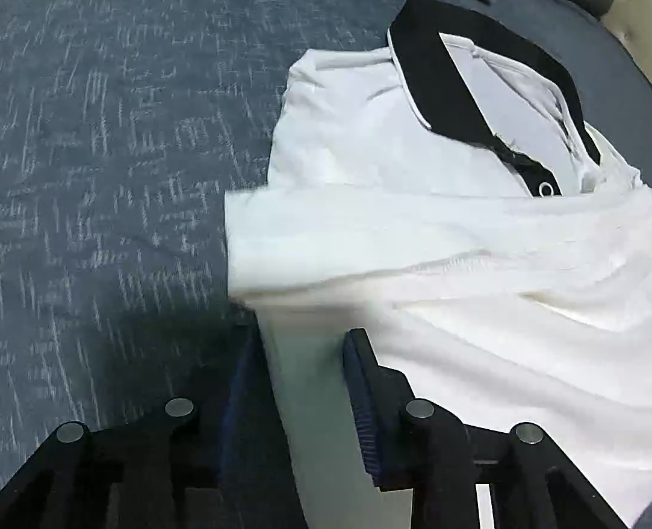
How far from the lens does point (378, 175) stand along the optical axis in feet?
0.534

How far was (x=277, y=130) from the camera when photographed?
157 millimetres

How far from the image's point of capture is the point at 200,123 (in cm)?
14.7

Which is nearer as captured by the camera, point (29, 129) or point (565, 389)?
point (29, 129)

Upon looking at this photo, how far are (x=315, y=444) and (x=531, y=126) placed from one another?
27.3 cm

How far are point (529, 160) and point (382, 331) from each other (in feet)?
0.524

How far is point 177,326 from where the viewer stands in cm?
11.6

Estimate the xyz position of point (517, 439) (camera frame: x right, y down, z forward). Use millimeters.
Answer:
(43, 39, 69)

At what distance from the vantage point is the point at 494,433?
0.248 ft

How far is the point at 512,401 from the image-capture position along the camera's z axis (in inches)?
5.63

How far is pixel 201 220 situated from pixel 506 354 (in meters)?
0.138

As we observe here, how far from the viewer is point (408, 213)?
153 millimetres

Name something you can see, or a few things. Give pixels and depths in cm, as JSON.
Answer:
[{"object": "shirt", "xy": [465, 249], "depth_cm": 15.1}, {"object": "bed", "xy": [25, 160], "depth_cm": 11.0}]

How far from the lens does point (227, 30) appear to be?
0.576 feet

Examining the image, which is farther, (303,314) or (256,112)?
(256,112)

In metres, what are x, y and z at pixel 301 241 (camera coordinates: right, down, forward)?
(-0.009, -0.008, 0.134)

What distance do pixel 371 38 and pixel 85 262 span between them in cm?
22.4

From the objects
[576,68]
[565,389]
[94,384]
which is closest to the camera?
[94,384]
